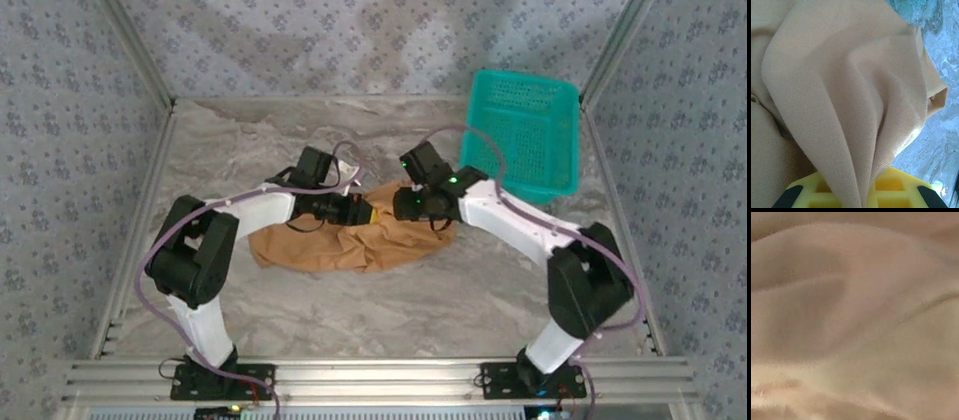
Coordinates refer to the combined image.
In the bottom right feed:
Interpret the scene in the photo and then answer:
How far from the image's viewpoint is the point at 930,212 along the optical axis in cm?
14.1

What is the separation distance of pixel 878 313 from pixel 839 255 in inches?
1.00

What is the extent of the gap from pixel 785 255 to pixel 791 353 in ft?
0.11

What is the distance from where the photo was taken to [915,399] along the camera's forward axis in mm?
138

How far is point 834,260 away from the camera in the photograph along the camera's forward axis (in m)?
0.13

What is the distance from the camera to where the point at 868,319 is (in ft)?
0.39

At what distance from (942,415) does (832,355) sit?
0.155 feet

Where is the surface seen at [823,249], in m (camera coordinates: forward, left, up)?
(0.131, 0.010, 0.022)

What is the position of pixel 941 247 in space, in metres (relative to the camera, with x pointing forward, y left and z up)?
(0.134, -0.029, 0.023)

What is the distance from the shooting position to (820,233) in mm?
132

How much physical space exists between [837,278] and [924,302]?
0.03 m

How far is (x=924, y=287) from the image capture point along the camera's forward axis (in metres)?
0.12

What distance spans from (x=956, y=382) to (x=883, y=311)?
0.04 meters

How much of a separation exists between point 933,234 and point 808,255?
4.4 centimetres

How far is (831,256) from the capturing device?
0.428 feet

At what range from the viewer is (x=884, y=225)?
0.15 m

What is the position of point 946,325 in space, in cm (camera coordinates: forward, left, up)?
(12.3, -2.8, -0.3)

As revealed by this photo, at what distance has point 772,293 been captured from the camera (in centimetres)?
12.5
